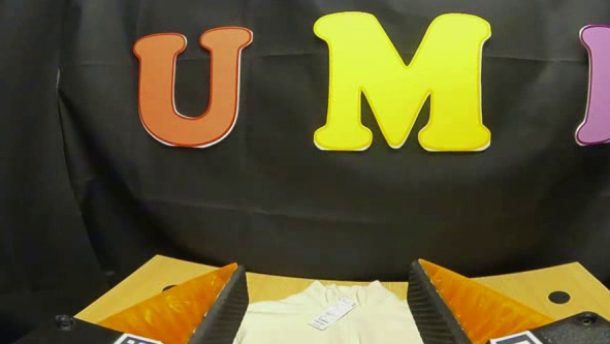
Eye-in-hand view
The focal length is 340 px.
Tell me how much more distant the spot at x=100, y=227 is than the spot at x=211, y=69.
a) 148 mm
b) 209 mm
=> b
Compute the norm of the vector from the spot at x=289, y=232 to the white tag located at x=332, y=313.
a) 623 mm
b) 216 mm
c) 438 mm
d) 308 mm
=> b
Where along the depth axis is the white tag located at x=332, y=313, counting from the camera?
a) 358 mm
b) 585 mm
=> b
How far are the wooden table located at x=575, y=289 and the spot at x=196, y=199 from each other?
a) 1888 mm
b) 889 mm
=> b
